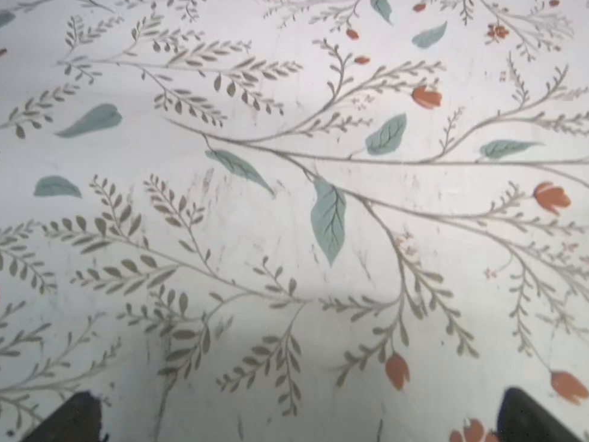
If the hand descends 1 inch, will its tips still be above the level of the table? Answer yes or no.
Yes.

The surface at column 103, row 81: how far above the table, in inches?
~0.0 inches.

